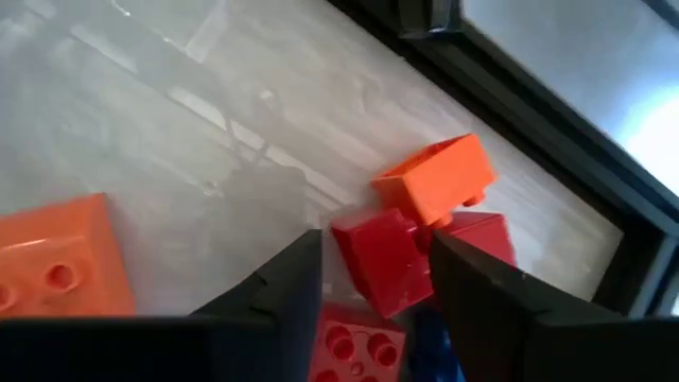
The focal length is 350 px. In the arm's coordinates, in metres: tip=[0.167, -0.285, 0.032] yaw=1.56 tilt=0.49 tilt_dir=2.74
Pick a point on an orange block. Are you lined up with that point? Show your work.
Orange block: pixel (435, 177)
Spot straight below the gripper: (370, 248)
Offset right in the picture: about 0.022 m
Offset up in the picture: about 0.023 m
Picture right, in the arm's axes = (cos(yaw), sin(yaw)) = (cos(1.56), sin(1.56)) = (0.011, 1.000)
Picture up, in the arm's axes = (-sin(yaw), cos(yaw)) = (-1.000, 0.011)
Move = offset right * picture right + offset up * picture up = 0.022 * (0.011, 1.000) + 0.023 * (-1.000, 0.011) = (-0.023, 0.022) m
New position = tip + move = (0.167, -0.285) + (-0.023, 0.022) = (0.144, -0.263) m
Length of the move = sqrt((-0.023)^2 + 0.022^2) = 0.032 m
Lined up (within 0.02 m)? 0.032 >= 0.02, so no
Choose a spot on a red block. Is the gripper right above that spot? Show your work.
Red block: pixel (387, 258)
Spot straight below the gripper: (370, 248)
Offset right in the picture: about 0.006 m
Offset up in the picture: about -0.003 m
Picture right, in the arm's axes = (cos(yaw), sin(yaw)) = (cos(1.56), sin(1.56)) = (0.011, 1.000)
Picture up, in the arm's axes = (-sin(yaw), cos(yaw)) = (-1.000, 0.011)
Move = offset right * picture right + offset up * picture up = 0.006 * (0.011, 1.000) + (-0.003) * (-1.000, 0.011) = (0.003, 0.006) m
New position = tip + move = (0.167, -0.285) + (0.003, 0.006) = (0.170, -0.279) m
Length of the move = sqrt(0.003^2 + 0.006^2) = 0.007 m
Lined up (within 0.02 m)? 0.007 < 0.02, so yes
